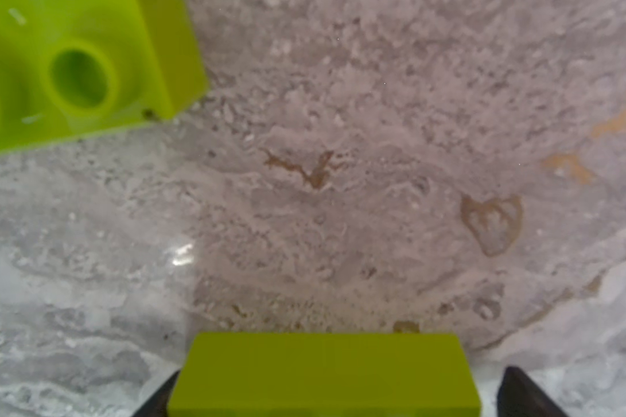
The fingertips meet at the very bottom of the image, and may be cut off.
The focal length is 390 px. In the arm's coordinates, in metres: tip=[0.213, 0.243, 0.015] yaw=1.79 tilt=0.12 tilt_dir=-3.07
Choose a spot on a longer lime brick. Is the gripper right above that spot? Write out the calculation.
Longer lime brick: at (326, 407)
Where the gripper would land: (343, 391)
Gap right in the picture ≈ -0.003 m
Gap up in the picture ≈ 0.012 m, after correcting for the viewing angle (in raw pixels, the point is below the landing spot)
Picture right, in the arm's axes = (cos(yaw), sin(yaw)) = (cos(1.79), sin(1.79)) = (-0.217, 0.976)
Picture up, in the arm's axes = (-sin(yaw), cos(yaw)) = (-0.976, -0.217)
Move = gap right × picture right + gap up × picture up = -0.003 × (-0.217, 0.976) + 0.012 × (-0.976, -0.217) = (-0.011, -0.006) m
Goal = tip + move = (0.213, 0.243) + (-0.011, -0.006) = (0.202, 0.237) m
Length of the move = √((-0.011)² + (-0.006)²) = 0.013 m
Lined up (within 0.02 m)? 0.013 < 0.02, so yes
